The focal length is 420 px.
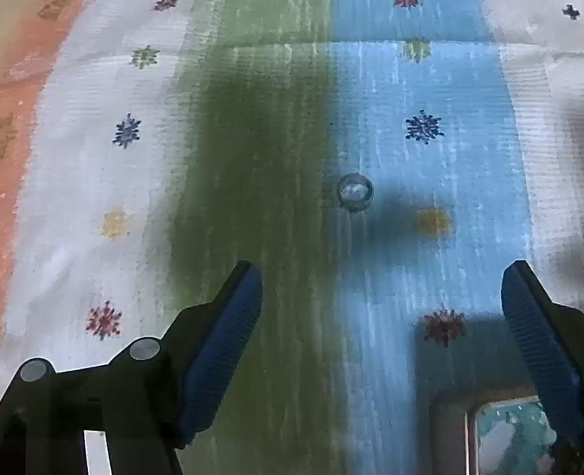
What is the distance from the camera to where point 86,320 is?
221 mm

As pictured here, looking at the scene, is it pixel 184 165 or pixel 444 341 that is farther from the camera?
pixel 184 165

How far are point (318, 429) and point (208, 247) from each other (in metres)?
0.11

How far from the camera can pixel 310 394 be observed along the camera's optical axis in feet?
0.66

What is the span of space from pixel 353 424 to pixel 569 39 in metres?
0.30

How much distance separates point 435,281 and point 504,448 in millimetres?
101

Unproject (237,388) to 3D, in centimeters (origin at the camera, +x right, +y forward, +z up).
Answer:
(-3.0, 20.3, -7.7)

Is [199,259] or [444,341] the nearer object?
[444,341]

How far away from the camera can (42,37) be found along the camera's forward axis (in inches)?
11.34

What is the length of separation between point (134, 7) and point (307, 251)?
23.8 cm

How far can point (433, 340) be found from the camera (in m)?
0.20

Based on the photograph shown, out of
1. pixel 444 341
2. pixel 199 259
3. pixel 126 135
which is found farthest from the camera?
pixel 126 135

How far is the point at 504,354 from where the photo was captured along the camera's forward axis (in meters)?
0.20

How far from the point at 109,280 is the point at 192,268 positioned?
5.2 cm

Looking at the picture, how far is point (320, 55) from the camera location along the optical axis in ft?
0.83

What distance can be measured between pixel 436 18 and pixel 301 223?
17.7 centimetres

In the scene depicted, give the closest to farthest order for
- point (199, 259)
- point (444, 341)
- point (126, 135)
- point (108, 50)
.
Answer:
point (444, 341), point (199, 259), point (126, 135), point (108, 50)

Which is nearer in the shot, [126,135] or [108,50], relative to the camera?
[126,135]

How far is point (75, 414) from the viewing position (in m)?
0.08

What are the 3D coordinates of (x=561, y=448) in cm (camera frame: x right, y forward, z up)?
(13.5, 17.2, -12.3)

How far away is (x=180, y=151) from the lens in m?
0.24

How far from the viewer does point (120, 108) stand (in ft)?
0.84

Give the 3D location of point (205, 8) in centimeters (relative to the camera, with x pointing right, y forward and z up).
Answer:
(-7.2, 27.5, 16.4)
